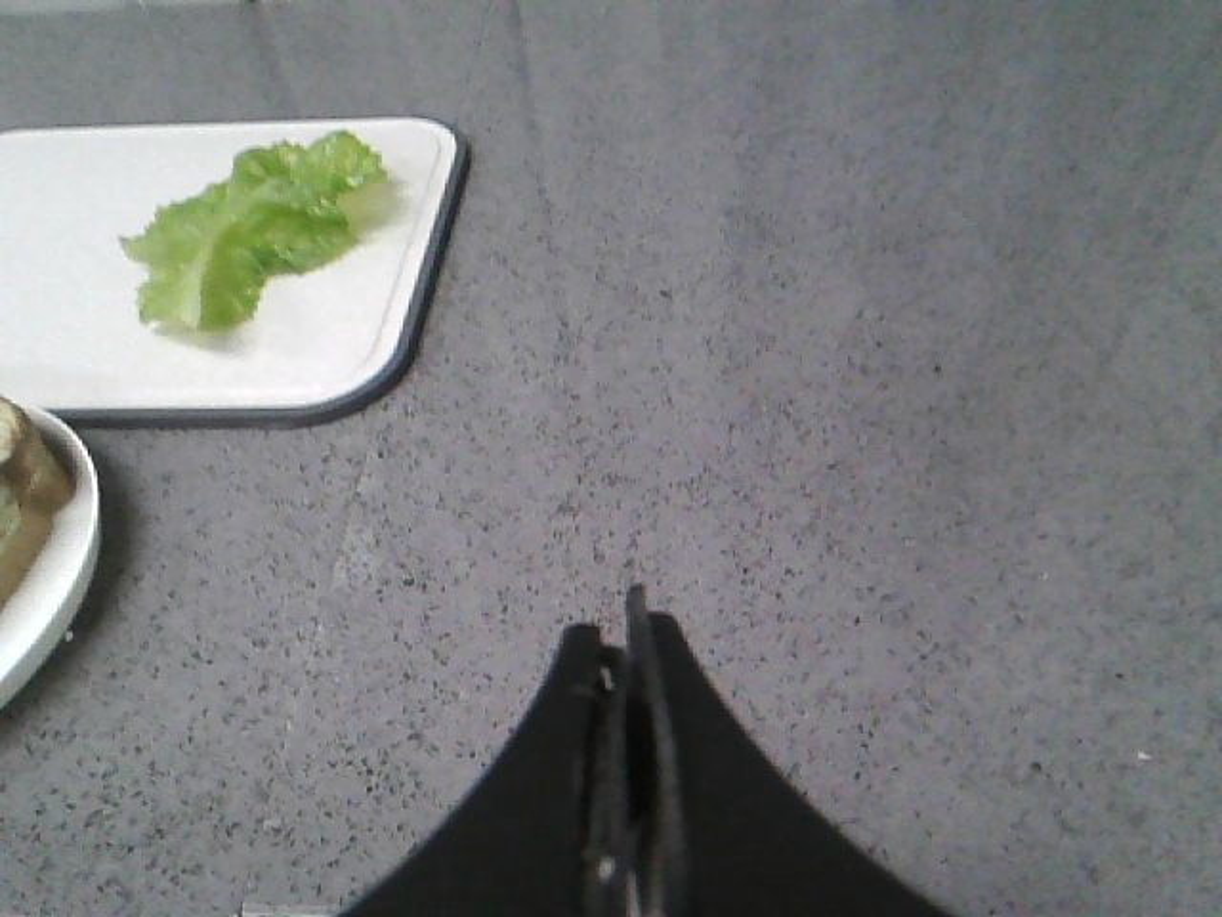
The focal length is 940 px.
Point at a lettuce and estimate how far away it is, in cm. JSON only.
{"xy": [260, 224], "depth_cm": 46.4}
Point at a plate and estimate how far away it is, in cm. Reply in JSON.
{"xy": [35, 616], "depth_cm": 32.8}
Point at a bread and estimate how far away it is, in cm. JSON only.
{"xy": [35, 486], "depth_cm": 35.9}
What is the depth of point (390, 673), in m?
0.318
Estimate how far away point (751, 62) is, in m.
0.585
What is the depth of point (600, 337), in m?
0.424
